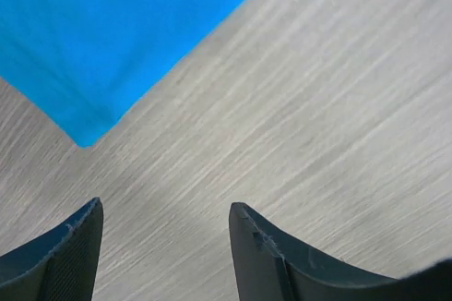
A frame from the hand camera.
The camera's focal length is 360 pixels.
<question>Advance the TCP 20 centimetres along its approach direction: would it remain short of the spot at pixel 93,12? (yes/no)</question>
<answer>No.</answer>
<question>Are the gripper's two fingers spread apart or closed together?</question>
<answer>The gripper's two fingers are spread apart.</answer>
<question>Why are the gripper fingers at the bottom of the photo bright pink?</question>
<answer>They aren't pink; the gripper fingers are black or very dark.</answer>
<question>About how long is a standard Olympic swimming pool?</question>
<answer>A standard Olympic swimming pool is 50 metres long.</answer>
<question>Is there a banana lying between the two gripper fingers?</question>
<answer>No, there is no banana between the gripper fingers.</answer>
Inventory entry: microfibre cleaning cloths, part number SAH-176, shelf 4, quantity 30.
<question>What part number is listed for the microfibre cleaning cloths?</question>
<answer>SAH-176</answer>
